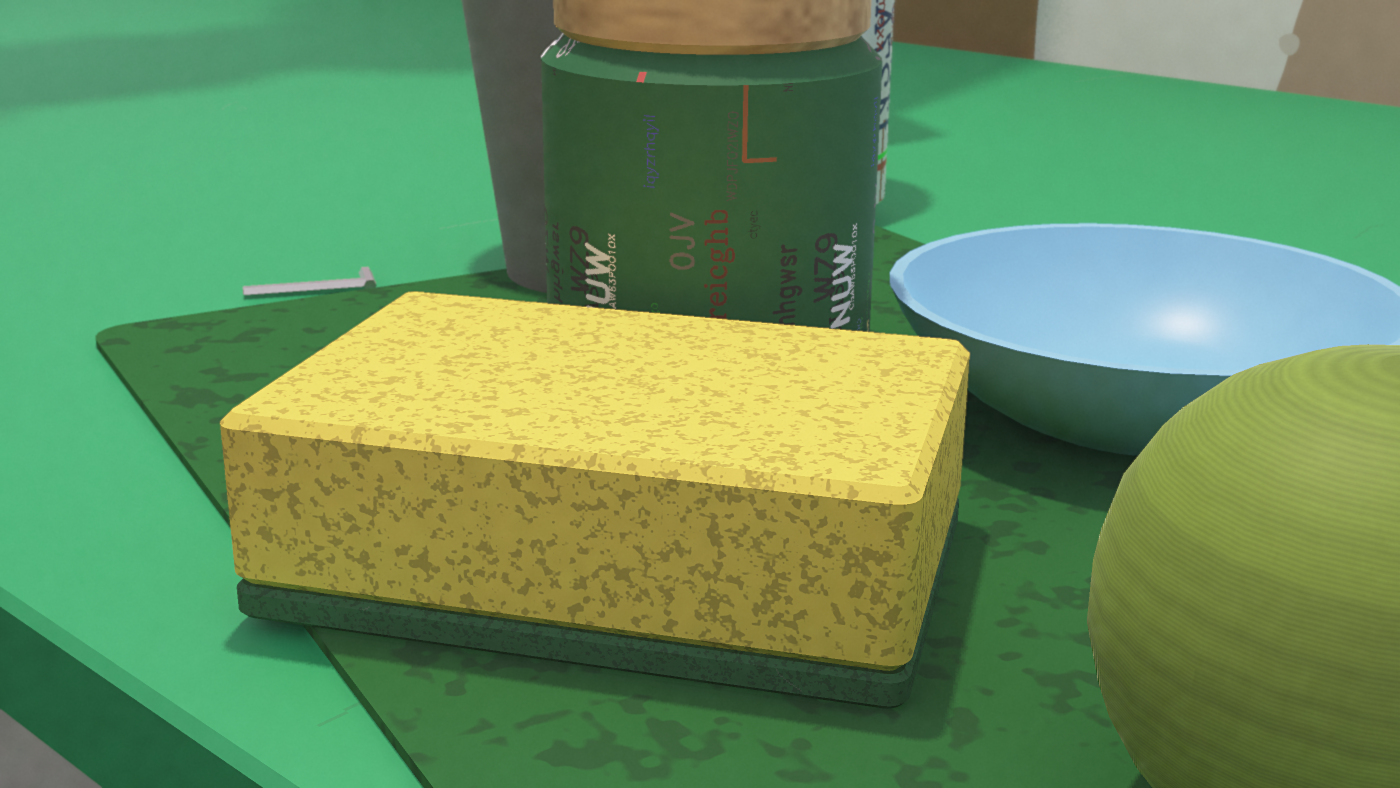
Input: Checking: how far is the bowl at (1128,318) from my camera right now? Use millimeters.
Output: 401 mm
Input: Checking: how far is the hex key at (311,287) from my camera right now? Use millimeters.
Output: 455 mm
Input: Checking: how far is point (865,180) from my camera right now? Use millimeters.
Output: 333 mm
Input: Checking: how far is the jar at (713,159) from my camera right now? Use millimeters.
Output: 311 mm
Input: Checking: how far is the sponge at (610,492) from my camera right now? Use millimeters.
Output: 247 mm
Input: Checking: how far is point (933,585) from my camera right now? Use millimeters.
Output: 276 mm
Input: Could you estimate how far point (736,23) is from the camera? Use millimeters.
Output: 306 mm
Input: Find which of point (1363,25) and point (835,62) lies farther from the camera.
Output: Point (1363,25)
